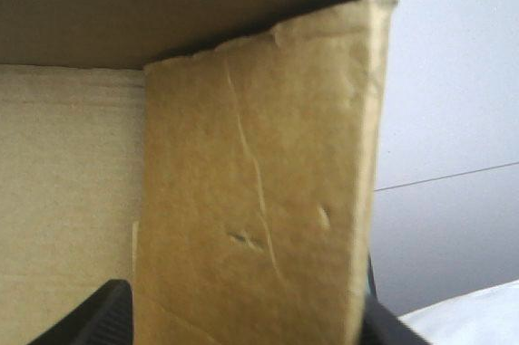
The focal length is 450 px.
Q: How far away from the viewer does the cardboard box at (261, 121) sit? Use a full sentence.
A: The camera is separated from the cardboard box by 0.112m.
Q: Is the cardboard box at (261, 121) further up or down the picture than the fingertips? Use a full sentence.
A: The cardboard box at (261, 121) is further up in the picture.
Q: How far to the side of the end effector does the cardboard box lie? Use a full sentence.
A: The left-right offset of the cardboard box with respect to the end effector is 0.007m to the right.
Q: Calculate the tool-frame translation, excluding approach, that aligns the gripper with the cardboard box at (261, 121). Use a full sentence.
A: In the end effector's frame, pointing the fingers straight at the cardboard box at (261, 121) calls for a shift of 0.007m to the right and 0.051m up.
